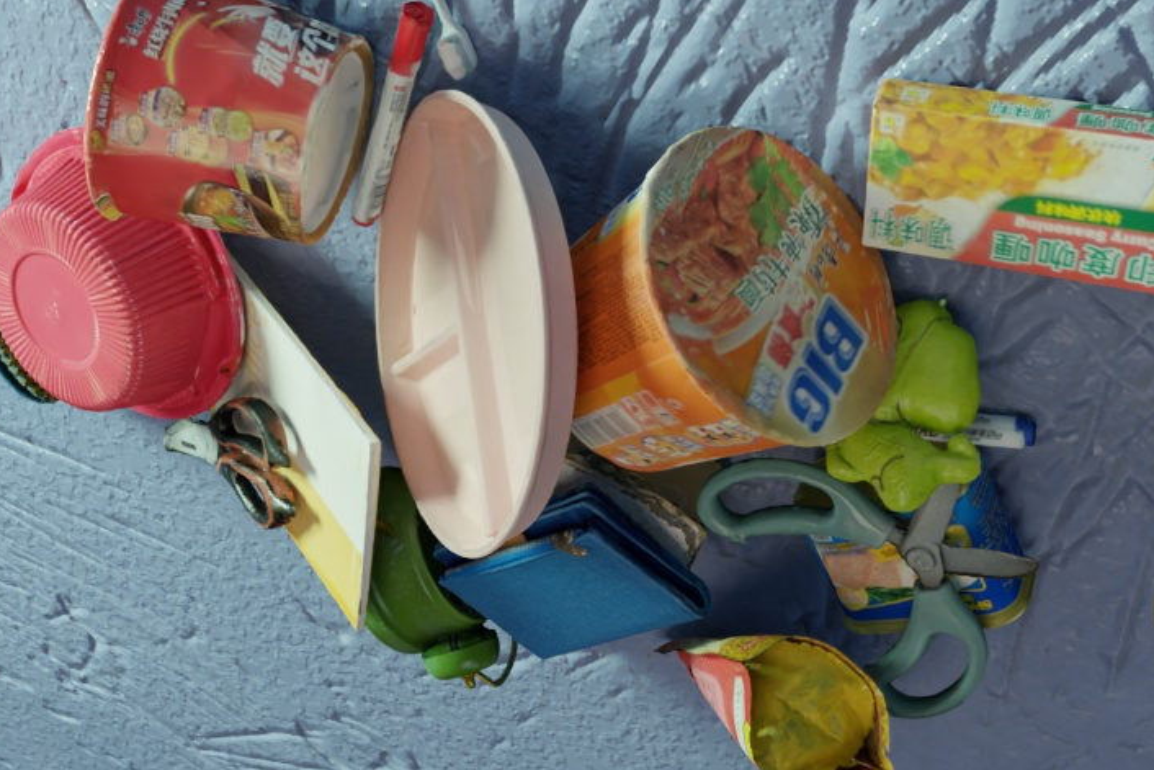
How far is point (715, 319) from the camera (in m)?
0.65
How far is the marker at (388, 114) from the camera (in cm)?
77.0
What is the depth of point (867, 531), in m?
0.76
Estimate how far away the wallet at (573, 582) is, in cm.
83.7
